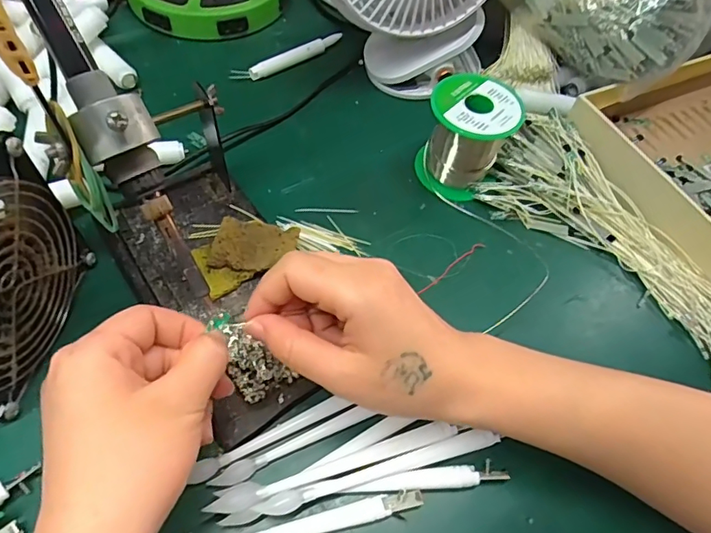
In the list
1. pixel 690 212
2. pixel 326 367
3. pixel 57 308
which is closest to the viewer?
pixel 326 367

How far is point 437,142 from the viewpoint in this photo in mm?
396

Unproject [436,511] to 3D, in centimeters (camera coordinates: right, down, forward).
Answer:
(4.5, 13.7, 27.7)

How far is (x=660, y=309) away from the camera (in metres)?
0.362

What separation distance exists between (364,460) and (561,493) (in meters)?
0.115

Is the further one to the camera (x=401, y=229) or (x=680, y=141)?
(x=680, y=141)

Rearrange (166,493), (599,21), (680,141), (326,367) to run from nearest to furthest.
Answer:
(166,493) < (326,367) < (599,21) < (680,141)

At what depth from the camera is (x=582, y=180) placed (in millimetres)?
404

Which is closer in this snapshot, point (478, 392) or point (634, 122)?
point (478, 392)

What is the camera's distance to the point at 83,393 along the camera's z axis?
0.667 ft

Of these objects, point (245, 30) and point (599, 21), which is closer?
point (599, 21)

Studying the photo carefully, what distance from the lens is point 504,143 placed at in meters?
0.420

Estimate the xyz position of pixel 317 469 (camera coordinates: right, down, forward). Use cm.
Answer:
(-2.1, 11.1, 27.0)

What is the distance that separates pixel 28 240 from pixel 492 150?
32.4 centimetres

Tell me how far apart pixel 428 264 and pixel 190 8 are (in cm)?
35.4

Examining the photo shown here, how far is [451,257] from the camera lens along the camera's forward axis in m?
0.365

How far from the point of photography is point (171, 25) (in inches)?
19.22

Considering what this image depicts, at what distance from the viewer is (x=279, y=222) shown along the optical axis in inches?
15.06

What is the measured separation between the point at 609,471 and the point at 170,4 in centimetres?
52.8

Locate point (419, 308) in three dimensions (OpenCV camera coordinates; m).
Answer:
(0.032, 0.021, 0.250)

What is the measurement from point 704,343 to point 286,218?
12.35 inches

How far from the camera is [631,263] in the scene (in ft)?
1.244

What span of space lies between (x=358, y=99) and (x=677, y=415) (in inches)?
14.01
